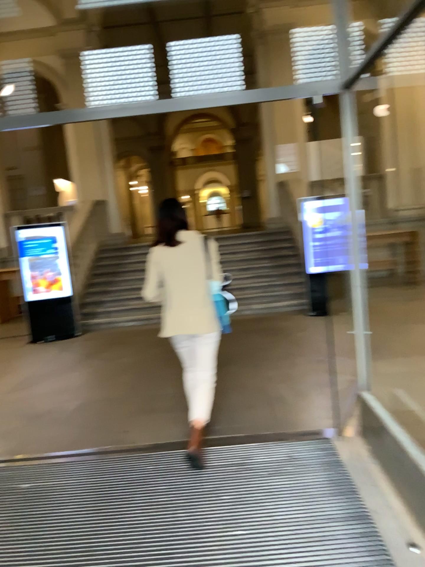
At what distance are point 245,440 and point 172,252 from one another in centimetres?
141

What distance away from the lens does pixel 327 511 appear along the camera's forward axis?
96.0 inches

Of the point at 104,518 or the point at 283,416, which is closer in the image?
the point at 104,518

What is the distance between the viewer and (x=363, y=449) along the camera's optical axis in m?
2.97

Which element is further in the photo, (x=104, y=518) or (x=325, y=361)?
(x=325, y=361)

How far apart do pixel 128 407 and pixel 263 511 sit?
6.38 feet

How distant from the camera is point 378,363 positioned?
4.45m

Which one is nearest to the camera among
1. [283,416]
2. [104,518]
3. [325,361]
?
[104,518]

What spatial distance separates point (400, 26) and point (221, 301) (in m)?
1.82

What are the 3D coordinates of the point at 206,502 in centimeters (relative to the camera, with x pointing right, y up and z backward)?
(-4, -122, -262)

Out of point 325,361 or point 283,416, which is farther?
point 325,361

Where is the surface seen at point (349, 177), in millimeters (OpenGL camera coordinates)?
(919, 705, -3193)

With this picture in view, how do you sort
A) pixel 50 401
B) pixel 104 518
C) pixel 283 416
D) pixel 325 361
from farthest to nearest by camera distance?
pixel 325 361
pixel 50 401
pixel 283 416
pixel 104 518

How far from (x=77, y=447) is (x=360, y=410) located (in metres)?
2.03

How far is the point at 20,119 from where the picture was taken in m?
3.17

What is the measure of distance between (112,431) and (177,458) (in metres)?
0.75

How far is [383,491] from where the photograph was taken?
2518 mm

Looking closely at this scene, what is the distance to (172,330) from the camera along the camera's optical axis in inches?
123

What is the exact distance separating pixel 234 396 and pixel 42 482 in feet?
5.72

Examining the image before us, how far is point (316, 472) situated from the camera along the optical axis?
2.83 m

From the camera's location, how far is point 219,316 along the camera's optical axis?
3154mm

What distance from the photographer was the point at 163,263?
3.13m

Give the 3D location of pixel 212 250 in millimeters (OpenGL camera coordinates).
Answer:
(-6, 211, -3176)
